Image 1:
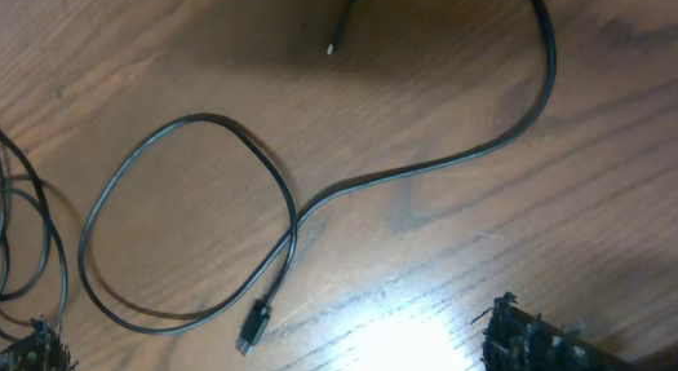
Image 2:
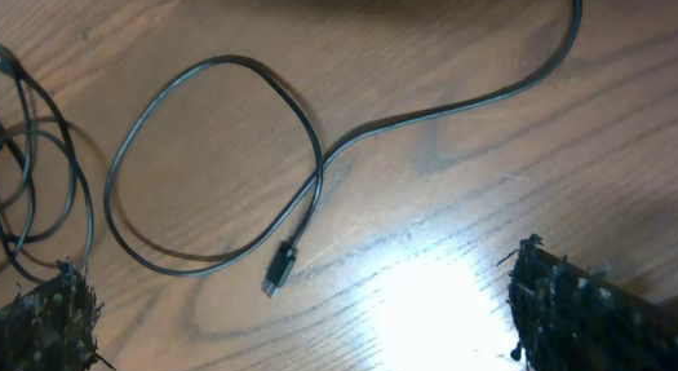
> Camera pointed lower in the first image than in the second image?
no
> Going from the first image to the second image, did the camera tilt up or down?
down
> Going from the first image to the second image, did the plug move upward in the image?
yes
